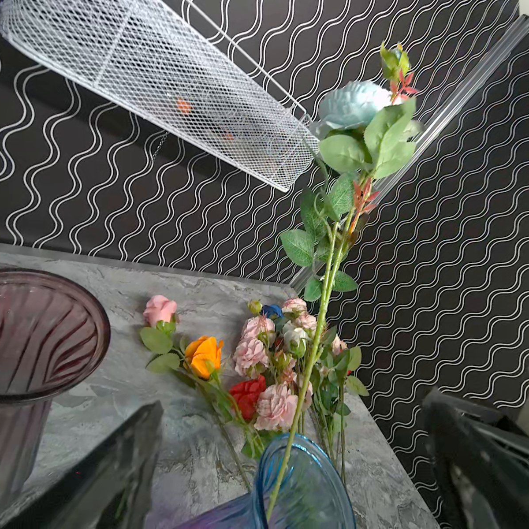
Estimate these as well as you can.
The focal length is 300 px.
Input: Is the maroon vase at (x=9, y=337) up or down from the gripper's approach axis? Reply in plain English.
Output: The gripper should go down.
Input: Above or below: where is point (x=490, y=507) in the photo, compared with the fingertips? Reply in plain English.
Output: In the photo, point (x=490, y=507) is below the fingertips.
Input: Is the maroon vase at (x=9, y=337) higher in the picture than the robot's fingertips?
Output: Yes.
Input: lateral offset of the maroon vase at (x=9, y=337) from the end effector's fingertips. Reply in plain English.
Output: 208 millimeters to the left, approximately.
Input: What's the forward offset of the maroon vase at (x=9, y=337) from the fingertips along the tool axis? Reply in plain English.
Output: Roughly 101 millimeters.
